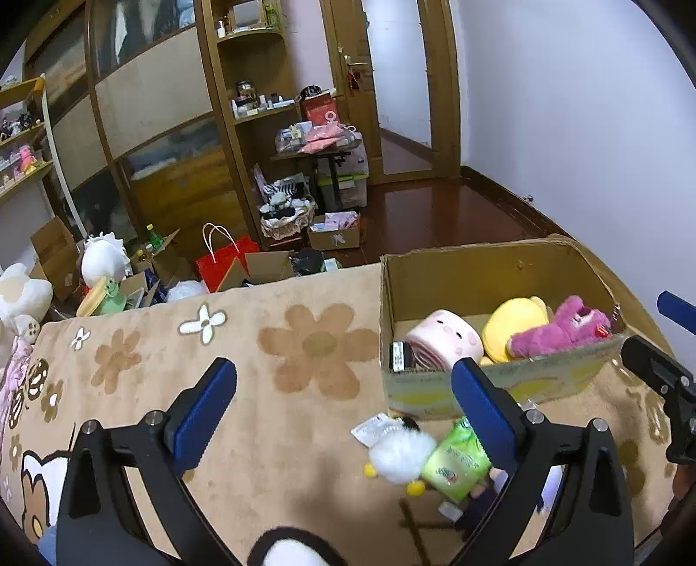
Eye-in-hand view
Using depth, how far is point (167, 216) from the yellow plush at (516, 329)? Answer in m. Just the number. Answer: 1.611
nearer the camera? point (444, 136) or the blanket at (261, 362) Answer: blanket at (261, 362)
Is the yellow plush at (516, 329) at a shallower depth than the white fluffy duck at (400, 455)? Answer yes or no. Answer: no
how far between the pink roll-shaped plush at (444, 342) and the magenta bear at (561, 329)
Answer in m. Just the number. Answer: 0.126
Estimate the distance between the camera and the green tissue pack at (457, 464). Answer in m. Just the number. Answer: 0.176
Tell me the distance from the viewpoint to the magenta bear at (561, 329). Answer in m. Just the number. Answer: 0.197
